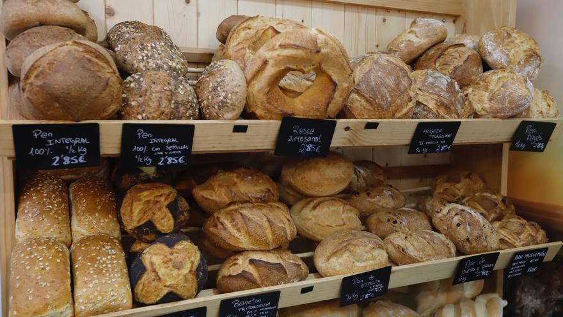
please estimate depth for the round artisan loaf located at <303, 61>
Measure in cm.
130.6 centimetres
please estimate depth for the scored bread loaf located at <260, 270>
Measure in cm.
140.6 centimetres
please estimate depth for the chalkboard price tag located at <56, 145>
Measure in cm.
114.0 centimetres
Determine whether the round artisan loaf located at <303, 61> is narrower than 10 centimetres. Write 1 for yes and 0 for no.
0
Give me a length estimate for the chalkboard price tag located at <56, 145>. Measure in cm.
16.1 centimetres
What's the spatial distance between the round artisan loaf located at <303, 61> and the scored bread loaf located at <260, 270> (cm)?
49.2 centimetres
